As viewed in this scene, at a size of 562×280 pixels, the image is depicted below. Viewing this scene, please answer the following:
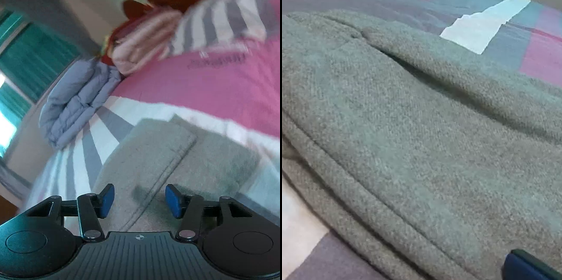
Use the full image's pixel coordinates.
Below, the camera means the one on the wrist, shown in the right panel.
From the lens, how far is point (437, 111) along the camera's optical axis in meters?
0.201

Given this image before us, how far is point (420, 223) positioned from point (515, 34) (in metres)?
0.463

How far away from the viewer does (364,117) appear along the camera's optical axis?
0.171 meters

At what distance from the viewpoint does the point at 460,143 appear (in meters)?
0.186

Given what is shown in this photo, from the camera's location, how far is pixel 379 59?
0.692 ft

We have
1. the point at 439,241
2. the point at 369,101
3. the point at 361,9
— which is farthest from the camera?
the point at 361,9

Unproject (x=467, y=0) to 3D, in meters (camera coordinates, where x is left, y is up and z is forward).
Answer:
(-0.089, 0.264, 0.707)

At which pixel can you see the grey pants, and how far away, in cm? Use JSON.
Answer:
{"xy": [467, 145], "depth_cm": 18.6}

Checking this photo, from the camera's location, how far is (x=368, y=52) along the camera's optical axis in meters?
0.210

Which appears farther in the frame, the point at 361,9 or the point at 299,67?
the point at 361,9

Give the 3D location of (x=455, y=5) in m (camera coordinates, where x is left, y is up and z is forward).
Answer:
(-0.060, 0.225, 0.627)

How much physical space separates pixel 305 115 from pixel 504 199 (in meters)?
0.089

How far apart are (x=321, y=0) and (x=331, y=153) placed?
0.355m

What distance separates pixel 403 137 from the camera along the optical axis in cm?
17.4

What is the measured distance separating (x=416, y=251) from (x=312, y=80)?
0.291 feet

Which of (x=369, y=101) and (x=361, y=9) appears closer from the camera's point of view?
(x=369, y=101)

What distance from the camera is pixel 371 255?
0.445 feet

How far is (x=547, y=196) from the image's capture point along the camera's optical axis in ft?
0.549
